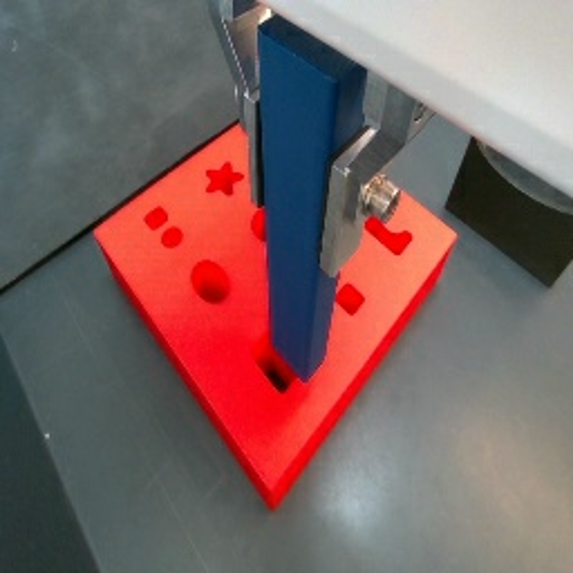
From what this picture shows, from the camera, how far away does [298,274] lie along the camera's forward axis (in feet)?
0.523

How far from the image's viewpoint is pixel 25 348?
1.016 ft

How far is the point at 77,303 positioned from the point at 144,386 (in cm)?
10.1

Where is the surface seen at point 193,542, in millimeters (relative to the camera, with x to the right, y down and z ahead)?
(-60, 132, 241)

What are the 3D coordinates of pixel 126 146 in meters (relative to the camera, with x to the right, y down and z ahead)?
(-0.168, -0.117, 0.382)

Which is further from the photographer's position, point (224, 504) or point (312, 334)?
point (224, 504)

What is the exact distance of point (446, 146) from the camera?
44.0cm

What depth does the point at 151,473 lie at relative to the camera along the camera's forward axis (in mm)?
262

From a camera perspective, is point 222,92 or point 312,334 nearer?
point 312,334

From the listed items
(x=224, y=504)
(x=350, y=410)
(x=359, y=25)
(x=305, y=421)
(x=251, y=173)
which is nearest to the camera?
(x=359, y=25)

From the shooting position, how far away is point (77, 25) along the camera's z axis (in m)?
0.353

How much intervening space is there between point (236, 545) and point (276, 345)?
0.111 m

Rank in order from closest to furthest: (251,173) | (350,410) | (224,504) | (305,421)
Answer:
(251,173)
(305,421)
(224,504)
(350,410)

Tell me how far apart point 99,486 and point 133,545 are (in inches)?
1.69

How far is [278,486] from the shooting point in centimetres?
22.2

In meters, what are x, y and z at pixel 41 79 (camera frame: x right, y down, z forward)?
(-0.233, -0.154, 0.340)

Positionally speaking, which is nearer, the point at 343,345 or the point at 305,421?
the point at 305,421

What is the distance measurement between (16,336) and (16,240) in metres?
0.072

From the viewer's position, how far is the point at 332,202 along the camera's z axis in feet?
0.391

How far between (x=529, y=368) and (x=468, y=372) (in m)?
0.054

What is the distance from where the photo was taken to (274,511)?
0.821ft

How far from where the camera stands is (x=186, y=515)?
0.249 metres

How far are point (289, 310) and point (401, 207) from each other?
0.606 feet
